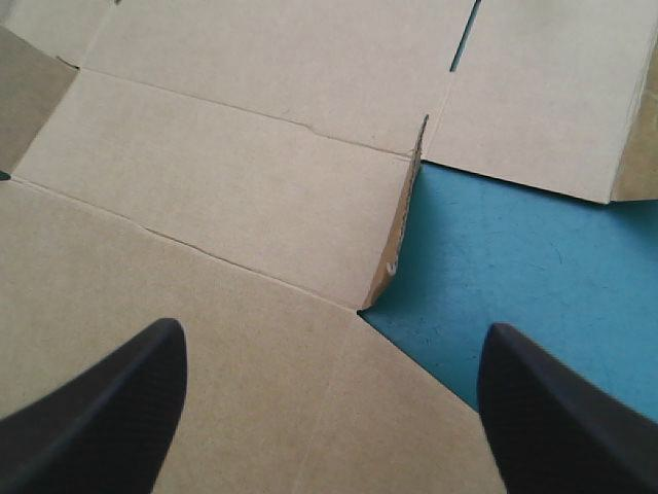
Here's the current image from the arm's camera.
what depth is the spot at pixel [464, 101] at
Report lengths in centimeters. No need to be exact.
About 31 centimeters.
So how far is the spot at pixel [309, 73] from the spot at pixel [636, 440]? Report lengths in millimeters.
About 305 millimeters.
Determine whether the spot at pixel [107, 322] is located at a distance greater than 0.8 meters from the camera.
Nope.
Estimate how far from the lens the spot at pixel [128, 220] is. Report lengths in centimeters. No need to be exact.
About 35 centimeters.
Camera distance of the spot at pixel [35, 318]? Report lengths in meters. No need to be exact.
About 0.34 meters.
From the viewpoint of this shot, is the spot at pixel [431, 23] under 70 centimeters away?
Yep.
